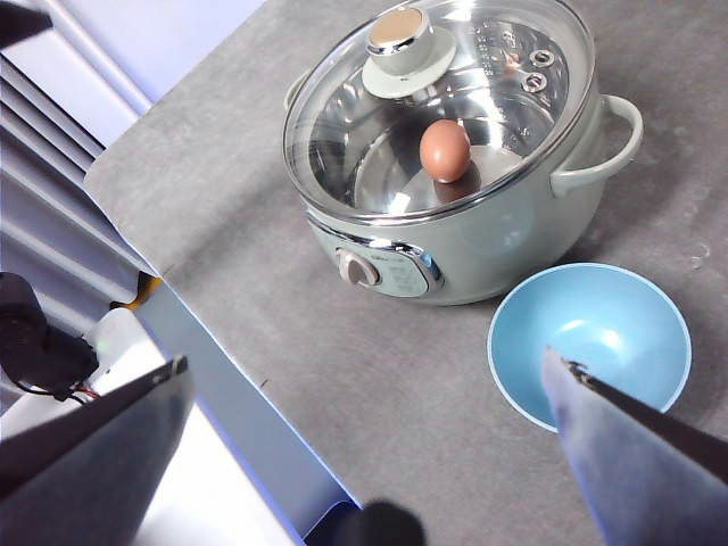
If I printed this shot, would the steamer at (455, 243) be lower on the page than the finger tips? No.
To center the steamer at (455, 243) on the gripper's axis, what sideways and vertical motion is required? Go 2.2 inches right and 1.4 inches down.
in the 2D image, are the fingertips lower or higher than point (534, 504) The fingertips are higher in the 2D image.
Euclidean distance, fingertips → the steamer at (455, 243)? 8.8 inches in a straight line.
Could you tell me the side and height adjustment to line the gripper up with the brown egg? Approximately 2.3 inches right and 0.5 inches up.
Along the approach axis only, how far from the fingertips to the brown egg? The brown egg is 12.1 inches ahead.
